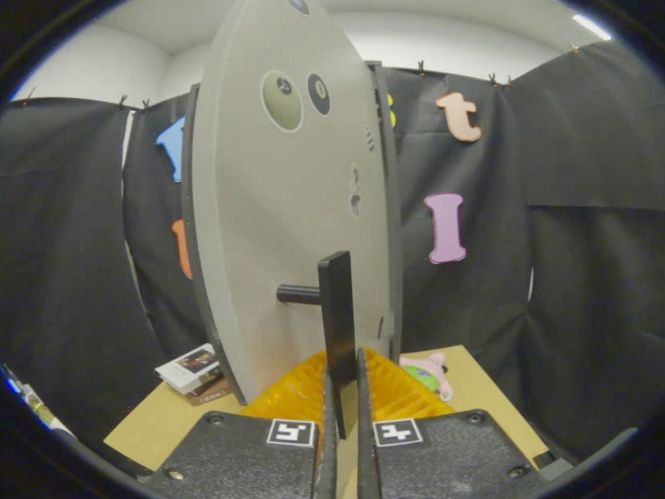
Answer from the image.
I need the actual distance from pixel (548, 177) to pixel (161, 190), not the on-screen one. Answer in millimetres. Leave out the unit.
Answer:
1454
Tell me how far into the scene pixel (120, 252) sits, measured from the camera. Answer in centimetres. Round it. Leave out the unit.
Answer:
80
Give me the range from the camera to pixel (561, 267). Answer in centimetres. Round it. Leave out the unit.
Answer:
66
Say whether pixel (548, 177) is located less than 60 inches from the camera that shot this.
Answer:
Yes
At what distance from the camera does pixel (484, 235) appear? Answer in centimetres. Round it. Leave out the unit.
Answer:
83
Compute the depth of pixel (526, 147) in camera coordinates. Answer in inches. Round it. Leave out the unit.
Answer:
28
